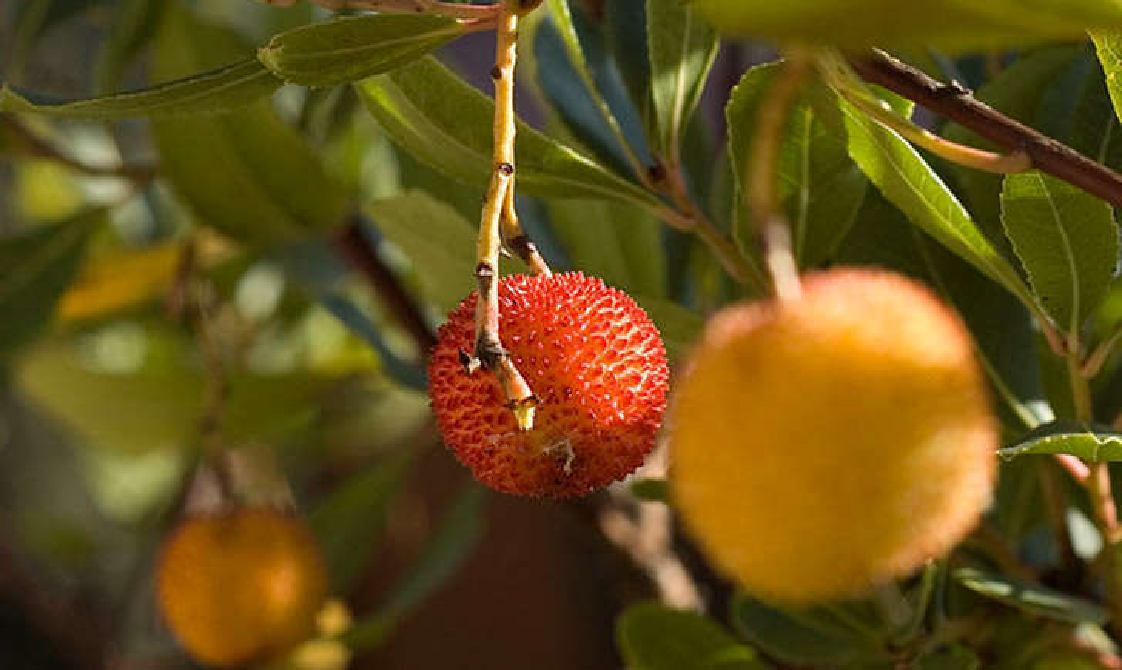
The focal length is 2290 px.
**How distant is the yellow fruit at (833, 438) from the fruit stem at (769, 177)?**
They're about 0.6 inches apart.

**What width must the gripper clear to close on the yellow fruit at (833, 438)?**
About 0.8 inches.

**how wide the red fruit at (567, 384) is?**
That'd be about 0.7 inches.

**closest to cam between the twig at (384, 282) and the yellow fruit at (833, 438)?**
The yellow fruit is the nearer one.

